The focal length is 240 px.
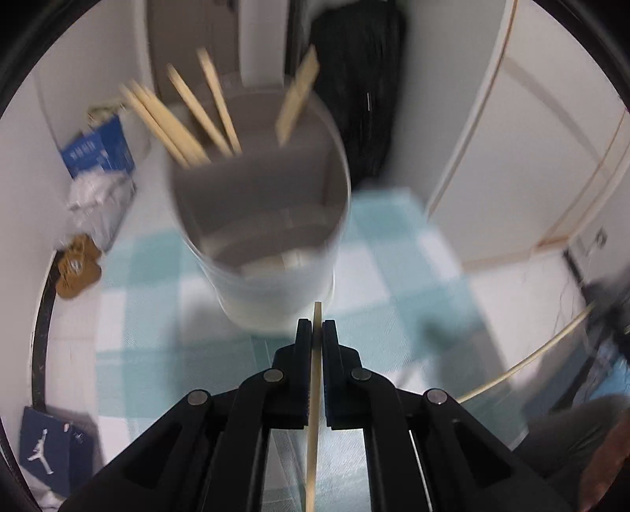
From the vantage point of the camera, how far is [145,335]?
0.21 metres

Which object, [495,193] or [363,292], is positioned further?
[495,193]

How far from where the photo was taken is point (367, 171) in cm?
43.9

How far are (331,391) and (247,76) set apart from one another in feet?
8.01

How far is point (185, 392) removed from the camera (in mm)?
188

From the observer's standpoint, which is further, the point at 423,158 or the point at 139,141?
the point at 139,141

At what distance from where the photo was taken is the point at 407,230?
332 millimetres

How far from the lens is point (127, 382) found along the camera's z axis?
0.18 meters

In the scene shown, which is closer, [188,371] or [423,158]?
[188,371]

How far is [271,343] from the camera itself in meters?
0.23

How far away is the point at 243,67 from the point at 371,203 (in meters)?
2.19

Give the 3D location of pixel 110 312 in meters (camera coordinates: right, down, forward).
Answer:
(-0.250, 0.053, 0.215)

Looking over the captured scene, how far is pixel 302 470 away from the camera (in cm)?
16.0

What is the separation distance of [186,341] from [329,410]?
0.20 metres

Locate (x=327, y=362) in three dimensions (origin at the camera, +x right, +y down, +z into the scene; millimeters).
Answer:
(5, 36, 88)

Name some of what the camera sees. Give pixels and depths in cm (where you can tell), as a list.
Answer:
- plastic bag [94,205]
- white utensil holder [272,271]
- teal checked tablecloth [393,275]: 28.4 cm

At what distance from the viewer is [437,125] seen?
25.4cm

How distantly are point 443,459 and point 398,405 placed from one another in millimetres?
23
